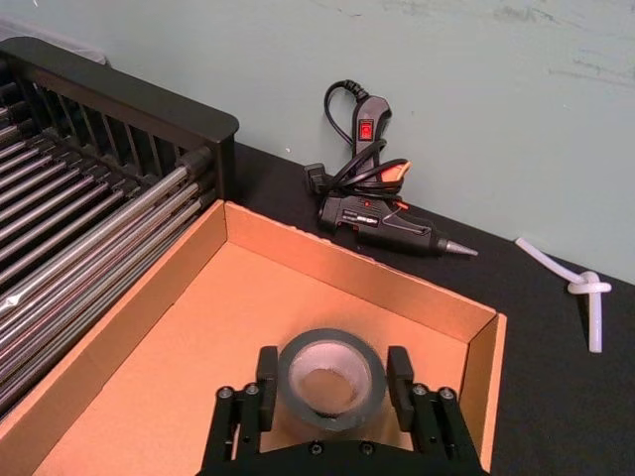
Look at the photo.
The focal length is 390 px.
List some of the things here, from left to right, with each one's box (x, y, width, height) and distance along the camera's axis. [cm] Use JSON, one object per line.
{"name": "cardboard box", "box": [0, 202, 506, 274], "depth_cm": 21.7}
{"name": "black metal roller rack", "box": [0, 38, 238, 376], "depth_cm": 32.2}
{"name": "black glue gun", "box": [305, 80, 173, 176], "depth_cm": 29.6}

